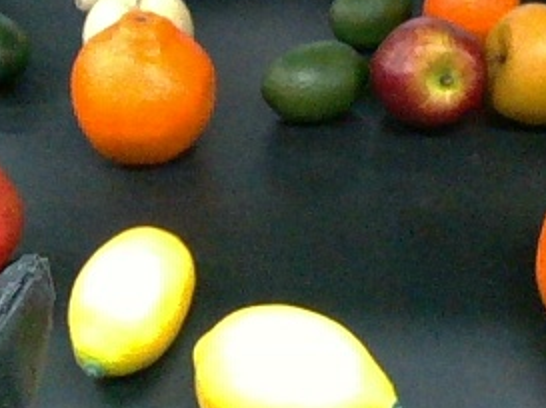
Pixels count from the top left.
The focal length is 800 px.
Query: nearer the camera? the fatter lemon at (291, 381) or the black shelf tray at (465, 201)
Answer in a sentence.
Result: In the comparison between the fatter lemon at (291, 381) and the black shelf tray at (465, 201), the closer to the camera is the fatter lemon.
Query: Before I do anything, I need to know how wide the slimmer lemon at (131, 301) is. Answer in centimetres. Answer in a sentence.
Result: To fit around the slimmer lemon at (131, 301), the fingers should spread 6.4 centimetres.
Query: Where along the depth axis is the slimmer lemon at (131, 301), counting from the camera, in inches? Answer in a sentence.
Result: The depth of the slimmer lemon at (131, 301) is 15.3 inches.
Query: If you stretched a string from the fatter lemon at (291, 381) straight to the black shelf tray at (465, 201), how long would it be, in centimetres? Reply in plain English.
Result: Straight-line distance, the fatter lemon at (291, 381) to the black shelf tray at (465, 201): 23.0 centimetres.
